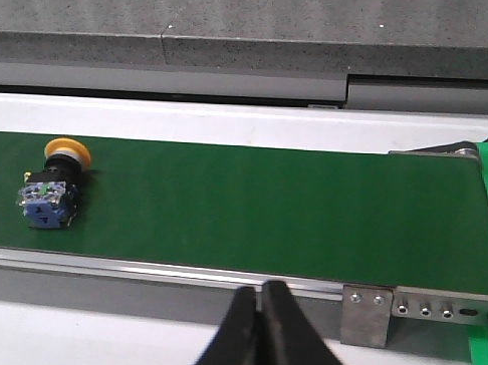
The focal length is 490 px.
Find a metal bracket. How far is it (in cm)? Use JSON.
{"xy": [364, 304], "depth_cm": 34.8}
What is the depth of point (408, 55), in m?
0.566
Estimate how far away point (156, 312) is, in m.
0.419
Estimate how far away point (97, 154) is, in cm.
46.7
